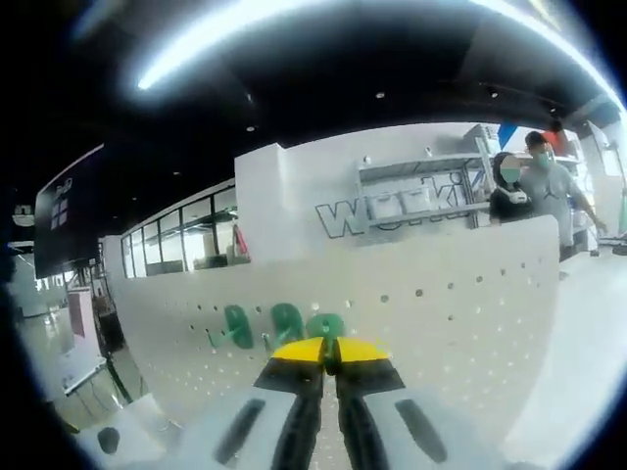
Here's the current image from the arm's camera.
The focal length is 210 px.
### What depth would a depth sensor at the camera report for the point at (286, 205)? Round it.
2.6 m.

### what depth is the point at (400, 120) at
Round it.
2.4 m.

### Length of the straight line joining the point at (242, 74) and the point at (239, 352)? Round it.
2.2 m.

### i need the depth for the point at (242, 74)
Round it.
1.4 m.

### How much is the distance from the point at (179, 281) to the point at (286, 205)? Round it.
2.5 m.

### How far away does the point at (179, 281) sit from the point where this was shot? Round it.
0.2 m.

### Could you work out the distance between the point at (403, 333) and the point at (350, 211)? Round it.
2.5 m.

